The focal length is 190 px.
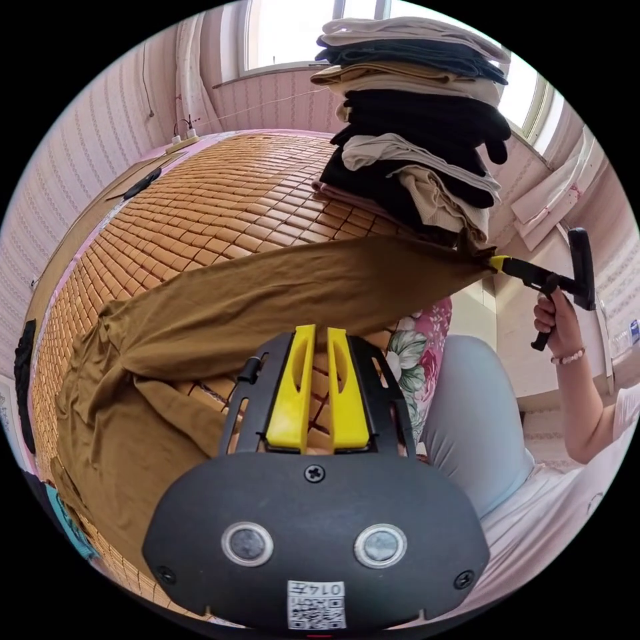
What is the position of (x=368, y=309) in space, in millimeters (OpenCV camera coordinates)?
(52, -20, 210)

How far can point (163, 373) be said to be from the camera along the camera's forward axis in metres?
0.15

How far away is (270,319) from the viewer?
0.20m

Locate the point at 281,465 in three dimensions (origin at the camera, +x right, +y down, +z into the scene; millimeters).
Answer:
(-13, 42, 47)

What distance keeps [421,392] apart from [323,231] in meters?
0.25

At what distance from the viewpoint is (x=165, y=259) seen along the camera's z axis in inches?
9.10

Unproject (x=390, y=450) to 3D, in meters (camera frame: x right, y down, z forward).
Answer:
(0.024, 0.043, 0.055)

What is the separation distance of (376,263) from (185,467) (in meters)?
0.33

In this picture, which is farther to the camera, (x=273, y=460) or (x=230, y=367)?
(x=230, y=367)

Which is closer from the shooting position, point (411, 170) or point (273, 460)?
point (273, 460)

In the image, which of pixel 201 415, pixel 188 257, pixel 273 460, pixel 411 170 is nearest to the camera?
pixel 273 460

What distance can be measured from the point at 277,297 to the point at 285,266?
0.05 metres

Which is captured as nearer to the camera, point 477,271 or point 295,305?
point 295,305

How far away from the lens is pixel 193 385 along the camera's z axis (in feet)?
0.54

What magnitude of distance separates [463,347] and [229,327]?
1.038 ft

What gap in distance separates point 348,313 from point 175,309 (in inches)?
8.36

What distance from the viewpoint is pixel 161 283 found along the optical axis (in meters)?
0.21

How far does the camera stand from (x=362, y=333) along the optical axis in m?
0.20

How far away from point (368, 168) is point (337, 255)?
0.493ft

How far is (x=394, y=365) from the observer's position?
0.633 ft

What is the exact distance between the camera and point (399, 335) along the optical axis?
0.673 ft

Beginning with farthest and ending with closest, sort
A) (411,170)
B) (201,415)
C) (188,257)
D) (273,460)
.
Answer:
(188,257), (411,170), (201,415), (273,460)

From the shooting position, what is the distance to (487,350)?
225mm
